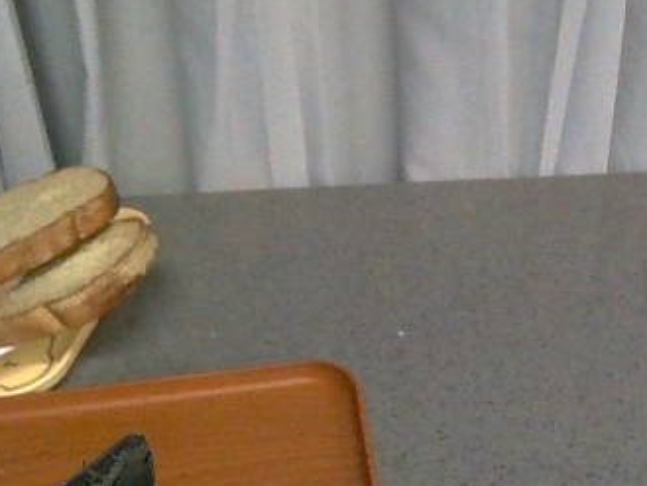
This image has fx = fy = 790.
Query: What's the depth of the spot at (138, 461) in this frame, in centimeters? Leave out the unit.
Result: 9.6
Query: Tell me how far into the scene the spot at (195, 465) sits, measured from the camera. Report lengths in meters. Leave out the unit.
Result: 0.429
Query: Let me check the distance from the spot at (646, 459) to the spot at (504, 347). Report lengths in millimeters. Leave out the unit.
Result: 120
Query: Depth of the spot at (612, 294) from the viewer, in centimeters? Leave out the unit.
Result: 53.6
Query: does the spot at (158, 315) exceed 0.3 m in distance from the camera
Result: Yes.
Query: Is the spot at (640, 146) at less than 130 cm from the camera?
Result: Yes.
